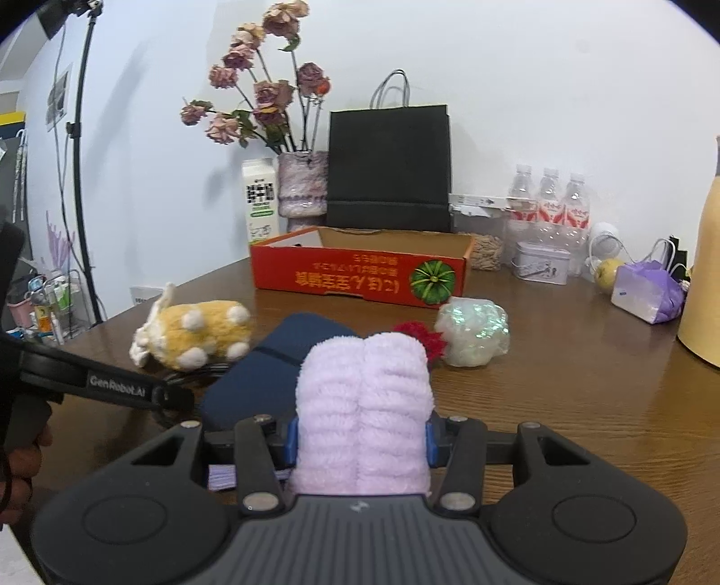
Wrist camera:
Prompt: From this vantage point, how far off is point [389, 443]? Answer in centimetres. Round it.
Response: About 10 cm.

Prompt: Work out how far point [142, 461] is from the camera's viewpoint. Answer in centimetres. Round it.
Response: About 6 cm.

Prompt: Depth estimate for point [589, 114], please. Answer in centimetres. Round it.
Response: About 50 cm.

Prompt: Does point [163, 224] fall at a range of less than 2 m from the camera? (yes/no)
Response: Yes.

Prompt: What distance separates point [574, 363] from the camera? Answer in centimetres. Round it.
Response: About 29 cm.

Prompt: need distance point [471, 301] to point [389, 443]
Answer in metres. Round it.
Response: About 0.22 m.

